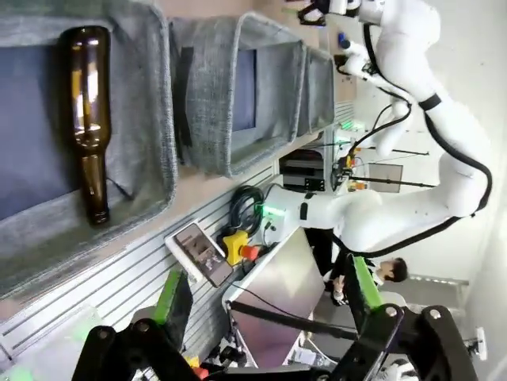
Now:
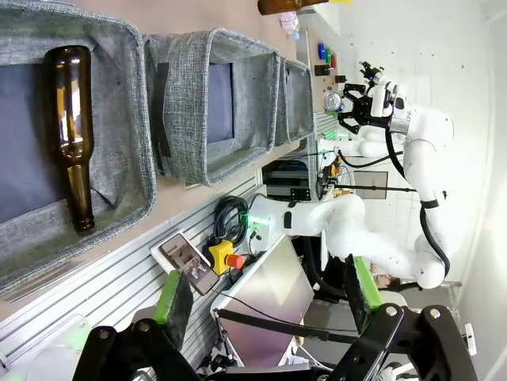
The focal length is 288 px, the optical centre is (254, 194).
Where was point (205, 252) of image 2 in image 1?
[219, 242]
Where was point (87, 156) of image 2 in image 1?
[104, 145]
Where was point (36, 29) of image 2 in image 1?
[50, 8]
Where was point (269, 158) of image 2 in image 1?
[290, 149]
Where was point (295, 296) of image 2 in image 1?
[306, 288]
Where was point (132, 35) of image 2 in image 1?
[156, 16]
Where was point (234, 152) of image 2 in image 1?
[255, 141]
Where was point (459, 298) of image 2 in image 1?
[466, 297]
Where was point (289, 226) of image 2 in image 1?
[305, 218]
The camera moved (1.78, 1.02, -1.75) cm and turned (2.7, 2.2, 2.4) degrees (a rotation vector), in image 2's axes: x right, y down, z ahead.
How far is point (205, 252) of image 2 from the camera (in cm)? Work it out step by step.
In image 1: (219, 242)
Lens distortion: small
Without the rotation = (219, 242) rotated by (-2.7, -2.2, -2.4) degrees = (210, 258)
Shift in y = 258 - 252 = 6 px, too small to triangulate
Depth: about 78.9 cm
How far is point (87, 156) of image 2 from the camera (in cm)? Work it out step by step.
In image 1: (104, 145)
Lens distortion: too large to triangulate
Depth: about 26.2 cm
